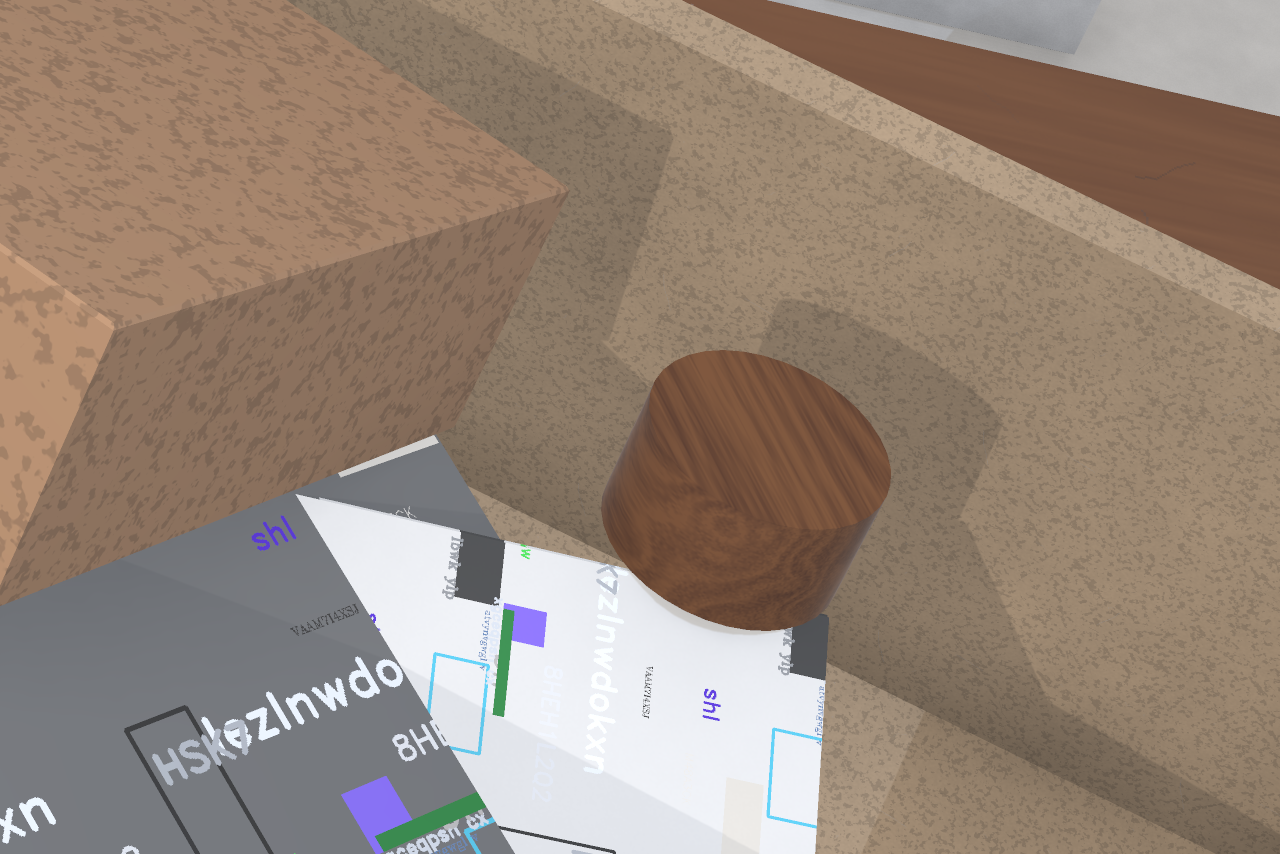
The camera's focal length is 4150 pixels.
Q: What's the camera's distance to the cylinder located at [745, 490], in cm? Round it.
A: 84 centimetres
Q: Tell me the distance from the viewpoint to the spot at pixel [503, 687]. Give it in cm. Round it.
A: 83 centimetres
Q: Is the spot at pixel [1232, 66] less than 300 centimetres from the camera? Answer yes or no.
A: yes
